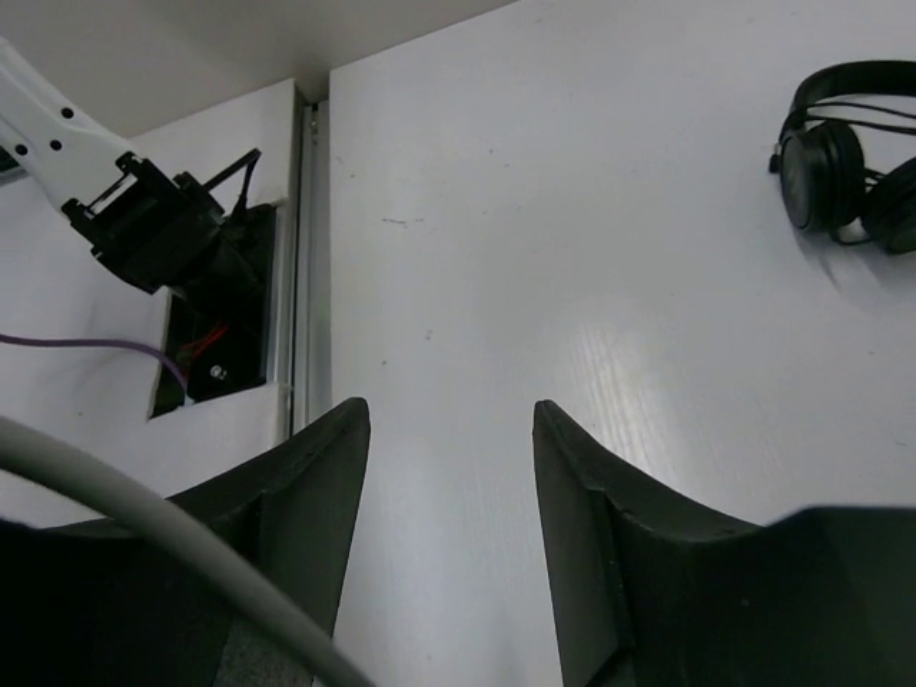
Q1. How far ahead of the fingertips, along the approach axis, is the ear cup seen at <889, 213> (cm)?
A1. 19.0

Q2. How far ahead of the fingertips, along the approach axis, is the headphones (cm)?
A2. 21.4

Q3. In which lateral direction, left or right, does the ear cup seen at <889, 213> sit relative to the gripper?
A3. right

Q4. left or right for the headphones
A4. right

